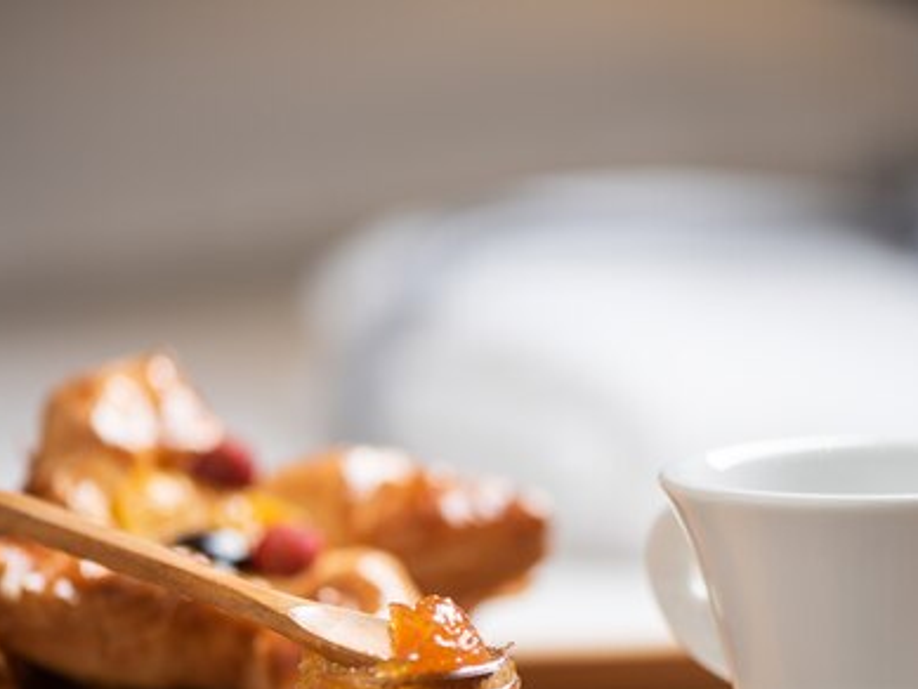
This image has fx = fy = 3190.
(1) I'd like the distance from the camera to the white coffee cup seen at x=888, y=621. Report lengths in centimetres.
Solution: 60.6
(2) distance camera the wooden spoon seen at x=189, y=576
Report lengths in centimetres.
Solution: 63.1
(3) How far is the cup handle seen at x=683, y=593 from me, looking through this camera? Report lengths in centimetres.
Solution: 66.9
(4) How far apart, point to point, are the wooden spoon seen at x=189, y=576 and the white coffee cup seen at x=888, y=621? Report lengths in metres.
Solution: 0.139
